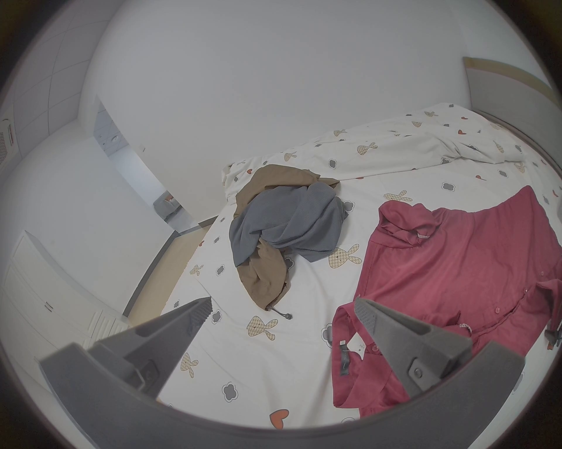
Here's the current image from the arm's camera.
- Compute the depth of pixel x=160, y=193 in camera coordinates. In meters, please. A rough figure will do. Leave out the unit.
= 4.02
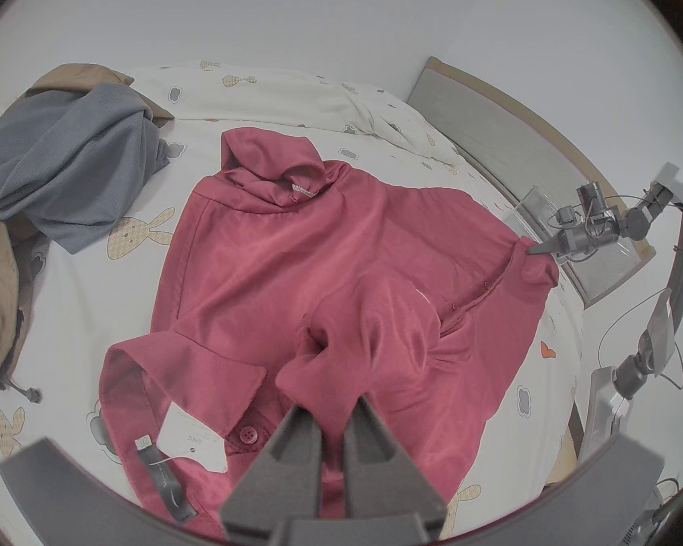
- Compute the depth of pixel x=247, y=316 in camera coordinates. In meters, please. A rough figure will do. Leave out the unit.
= 0.15
